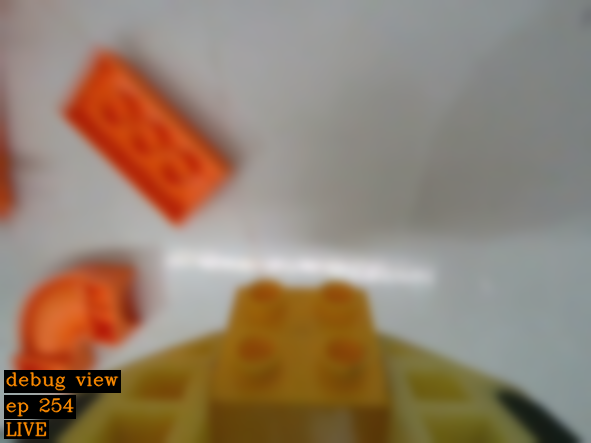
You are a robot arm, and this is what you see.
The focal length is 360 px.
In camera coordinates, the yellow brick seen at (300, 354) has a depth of 7.1 centimeters.
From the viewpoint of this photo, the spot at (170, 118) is 13.1 centimeters away.
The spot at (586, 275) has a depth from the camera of 12.8 centimeters.
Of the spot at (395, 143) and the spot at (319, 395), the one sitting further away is the spot at (395, 143).
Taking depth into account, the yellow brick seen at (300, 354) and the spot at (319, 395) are 1.0 centimeters apart.
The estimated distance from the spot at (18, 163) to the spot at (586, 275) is 23.8 centimeters.
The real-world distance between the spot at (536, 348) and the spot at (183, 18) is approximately 18.3 centimeters.
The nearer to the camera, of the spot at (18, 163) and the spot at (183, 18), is the spot at (183, 18).
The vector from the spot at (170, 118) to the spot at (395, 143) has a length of 8.1 centimeters.
